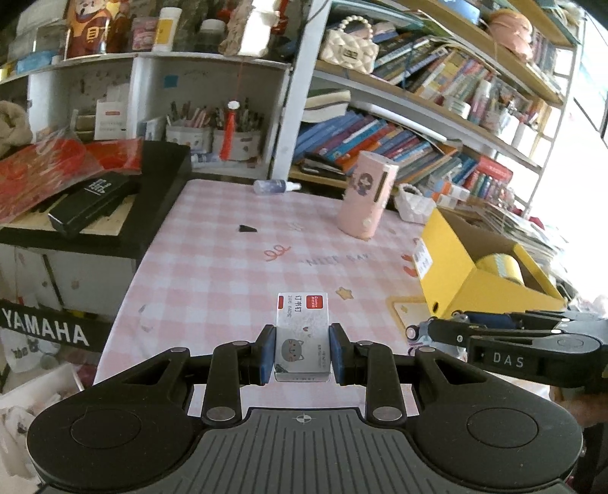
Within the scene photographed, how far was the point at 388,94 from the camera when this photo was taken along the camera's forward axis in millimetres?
686

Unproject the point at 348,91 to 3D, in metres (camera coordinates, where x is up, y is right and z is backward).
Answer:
(0.445, 0.111, -0.636)

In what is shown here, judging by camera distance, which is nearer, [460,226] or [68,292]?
[460,226]

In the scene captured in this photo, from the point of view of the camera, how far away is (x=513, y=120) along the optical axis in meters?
0.63

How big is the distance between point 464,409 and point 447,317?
0.37m

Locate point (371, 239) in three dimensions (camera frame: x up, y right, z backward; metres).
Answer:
(0.049, 0.139, -0.586)

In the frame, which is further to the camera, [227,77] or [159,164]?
[227,77]

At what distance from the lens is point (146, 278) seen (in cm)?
33.6

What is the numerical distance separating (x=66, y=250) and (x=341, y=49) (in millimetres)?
693

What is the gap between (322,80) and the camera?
0.72 metres

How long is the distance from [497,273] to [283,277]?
1.030 feet

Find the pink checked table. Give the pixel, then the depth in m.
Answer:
(235, 274), 0.393 m

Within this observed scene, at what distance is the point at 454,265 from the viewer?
0.39 m

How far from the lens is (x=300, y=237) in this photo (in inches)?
20.42

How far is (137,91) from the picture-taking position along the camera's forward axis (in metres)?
0.55

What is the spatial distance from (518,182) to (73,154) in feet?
5.35

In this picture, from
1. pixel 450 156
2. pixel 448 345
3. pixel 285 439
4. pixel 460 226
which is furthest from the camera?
pixel 450 156

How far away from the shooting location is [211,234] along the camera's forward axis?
0.46 m
